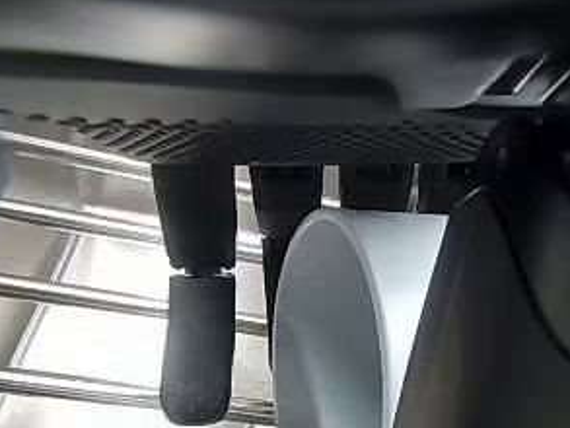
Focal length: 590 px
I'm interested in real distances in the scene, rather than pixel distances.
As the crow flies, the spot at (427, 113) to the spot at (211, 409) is 10.9 cm.
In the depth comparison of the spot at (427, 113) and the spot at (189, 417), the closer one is the spot at (427, 113).
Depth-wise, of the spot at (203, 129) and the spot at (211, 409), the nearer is the spot at (203, 129).
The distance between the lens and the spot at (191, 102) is 6.5 cm.
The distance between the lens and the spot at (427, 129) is 7.2 cm.
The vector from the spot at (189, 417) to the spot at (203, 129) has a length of 9.3 cm.
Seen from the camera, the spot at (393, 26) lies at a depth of 5.3 cm.
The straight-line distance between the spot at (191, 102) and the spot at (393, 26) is 2.4 cm.
